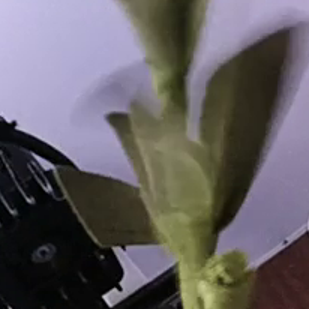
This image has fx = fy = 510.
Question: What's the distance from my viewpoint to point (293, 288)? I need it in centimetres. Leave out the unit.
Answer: 62.5

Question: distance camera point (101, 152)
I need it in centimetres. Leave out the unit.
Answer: 66.0

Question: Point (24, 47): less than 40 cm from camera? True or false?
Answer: false

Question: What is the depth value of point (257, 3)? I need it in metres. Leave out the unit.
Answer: 0.634

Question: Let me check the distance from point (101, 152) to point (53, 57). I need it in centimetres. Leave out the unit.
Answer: 13.6

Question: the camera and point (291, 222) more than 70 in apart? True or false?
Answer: false

